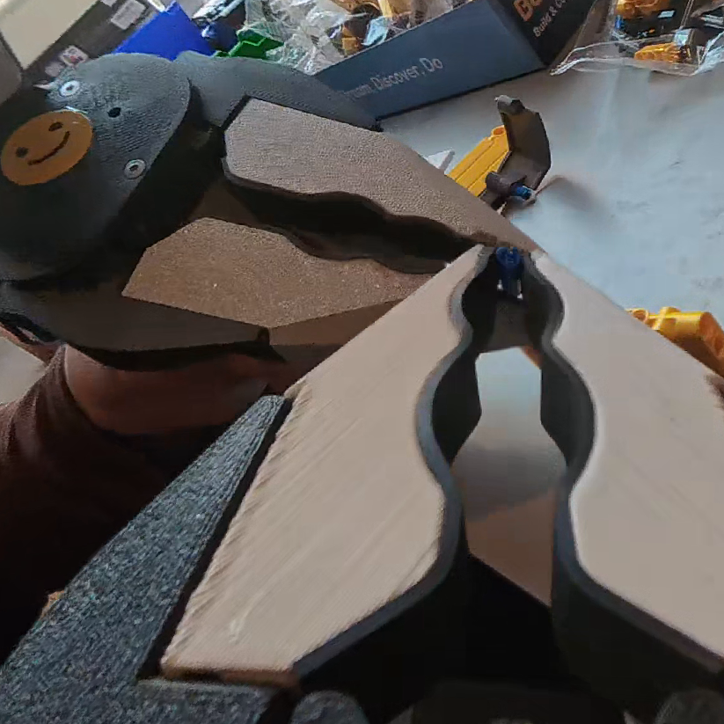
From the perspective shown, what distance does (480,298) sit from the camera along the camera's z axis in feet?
0.40

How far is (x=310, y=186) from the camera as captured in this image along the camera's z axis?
176 mm

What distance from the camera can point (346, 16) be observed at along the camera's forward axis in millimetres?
596

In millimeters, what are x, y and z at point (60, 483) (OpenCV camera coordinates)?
(-115, 48, 323)

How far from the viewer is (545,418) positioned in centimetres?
11.8

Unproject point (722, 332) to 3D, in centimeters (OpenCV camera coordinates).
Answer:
(9.3, -0.7, 16.7)

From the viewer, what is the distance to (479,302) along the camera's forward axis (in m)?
0.12

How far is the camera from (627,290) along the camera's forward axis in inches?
8.97

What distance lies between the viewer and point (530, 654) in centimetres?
17.9

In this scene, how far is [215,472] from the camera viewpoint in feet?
0.30

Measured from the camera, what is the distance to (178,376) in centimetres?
25.4
